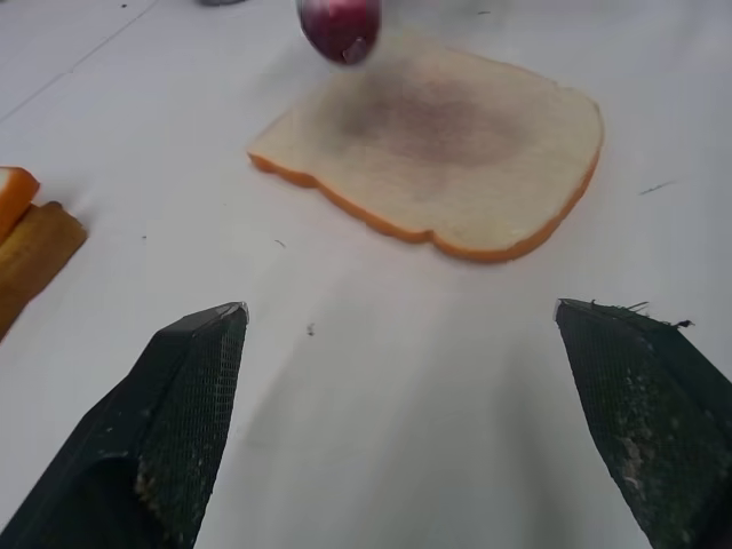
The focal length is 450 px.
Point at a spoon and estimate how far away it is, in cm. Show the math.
Location: (341, 28)
Edge pixels: (303, 32), (378, 32)
Apparent span = 378 - 303 = 75 px
True span ≈ 2.5 cm
Distance from the camera = focal length · true span / apparent span = 450 · 2.5 / 75 = 15.0 cm
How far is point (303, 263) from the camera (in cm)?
17.6
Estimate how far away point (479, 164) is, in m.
0.176
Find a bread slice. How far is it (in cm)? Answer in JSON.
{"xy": [448, 148], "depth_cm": 18.3}
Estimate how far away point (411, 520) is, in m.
0.121
